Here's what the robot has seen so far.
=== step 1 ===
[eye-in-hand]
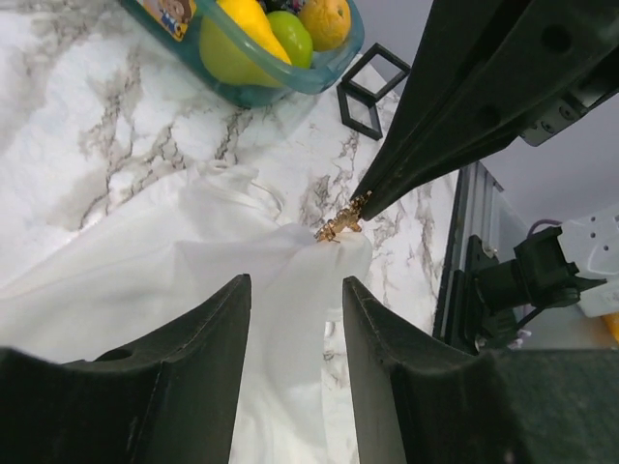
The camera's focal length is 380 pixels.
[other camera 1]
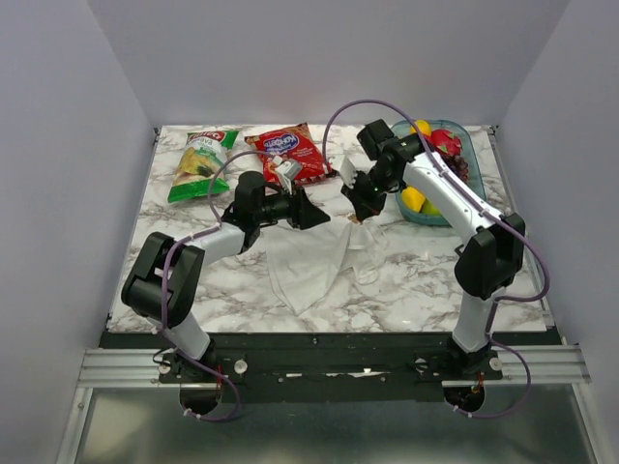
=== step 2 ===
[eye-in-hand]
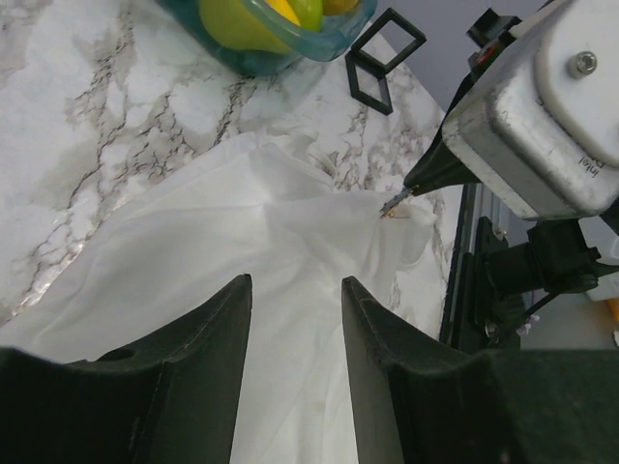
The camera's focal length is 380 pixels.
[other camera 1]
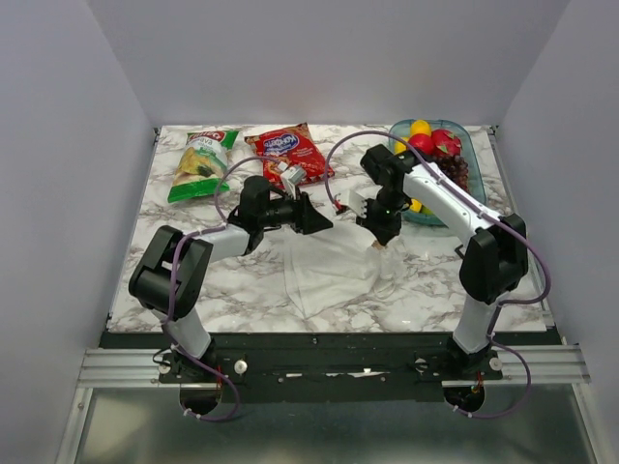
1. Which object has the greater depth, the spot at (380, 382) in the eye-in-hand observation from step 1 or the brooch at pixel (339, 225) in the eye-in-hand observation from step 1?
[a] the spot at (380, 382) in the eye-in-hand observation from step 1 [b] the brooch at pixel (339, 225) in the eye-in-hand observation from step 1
[b] the brooch at pixel (339, 225) in the eye-in-hand observation from step 1
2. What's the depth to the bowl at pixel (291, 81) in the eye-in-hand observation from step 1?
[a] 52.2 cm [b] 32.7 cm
[b] 32.7 cm
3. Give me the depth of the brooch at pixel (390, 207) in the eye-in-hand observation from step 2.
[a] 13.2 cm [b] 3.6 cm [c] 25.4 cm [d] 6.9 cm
[c] 25.4 cm
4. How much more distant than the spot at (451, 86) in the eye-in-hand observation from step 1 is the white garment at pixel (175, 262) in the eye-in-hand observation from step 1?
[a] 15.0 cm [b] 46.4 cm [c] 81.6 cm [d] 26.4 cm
[a] 15.0 cm
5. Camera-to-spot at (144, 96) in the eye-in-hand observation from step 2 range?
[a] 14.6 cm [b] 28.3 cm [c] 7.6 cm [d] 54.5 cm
[b] 28.3 cm
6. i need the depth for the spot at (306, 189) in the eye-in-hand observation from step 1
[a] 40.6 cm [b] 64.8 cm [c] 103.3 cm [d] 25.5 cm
[a] 40.6 cm
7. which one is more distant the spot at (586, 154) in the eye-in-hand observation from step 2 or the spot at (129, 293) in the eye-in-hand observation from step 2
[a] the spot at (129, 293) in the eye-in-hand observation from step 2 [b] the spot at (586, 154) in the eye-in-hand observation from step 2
[a] the spot at (129, 293) in the eye-in-hand observation from step 2
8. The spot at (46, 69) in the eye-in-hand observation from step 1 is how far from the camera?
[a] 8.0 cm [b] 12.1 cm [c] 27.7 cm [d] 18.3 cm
[c] 27.7 cm
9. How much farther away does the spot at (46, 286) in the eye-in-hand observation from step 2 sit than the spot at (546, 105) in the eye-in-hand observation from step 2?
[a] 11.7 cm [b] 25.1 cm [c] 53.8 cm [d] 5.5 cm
[a] 11.7 cm
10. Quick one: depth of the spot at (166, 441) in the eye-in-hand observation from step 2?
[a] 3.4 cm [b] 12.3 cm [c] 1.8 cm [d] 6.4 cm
[d] 6.4 cm
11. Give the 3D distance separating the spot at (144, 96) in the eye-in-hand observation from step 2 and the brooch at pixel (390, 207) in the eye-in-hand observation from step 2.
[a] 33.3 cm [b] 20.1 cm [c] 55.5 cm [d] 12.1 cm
[b] 20.1 cm
